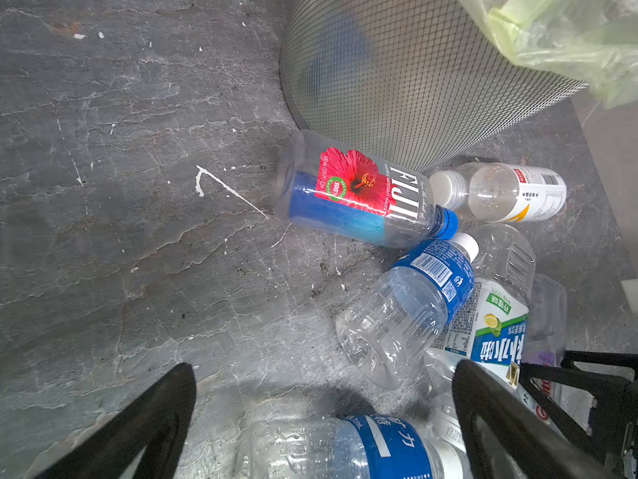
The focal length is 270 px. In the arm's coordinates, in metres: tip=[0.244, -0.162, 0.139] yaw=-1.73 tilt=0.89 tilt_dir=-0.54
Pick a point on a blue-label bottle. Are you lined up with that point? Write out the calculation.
Blue-label bottle: at (341, 447)
Where the gripper would land, going straight down: (256, 354)
Gap right in the image ≈ 0.047 m
Gap up in the image ≈ -0.048 m
Image right, in the arm's axes = (cos(yaw), sin(yaw)) = (cos(-1.73), sin(-1.73)) = (-0.159, -0.987)
Image up, in the arm's axes = (-sin(yaw), cos(yaw)) = (0.987, -0.159)
Move = gap right × image right + gap up × image up = 0.047 × (-0.159, -0.987) + (-0.048) × (0.987, -0.159) = (-0.055, -0.039) m
Goal = tip + move = (0.244, -0.162) + (-0.055, -0.039) = (0.189, -0.201) m
Distance to move = √((-0.055)² + (-0.039)²) = 0.067 m
Lined up (within 0.02 m)? 0.067 ≥ 0.02, so no
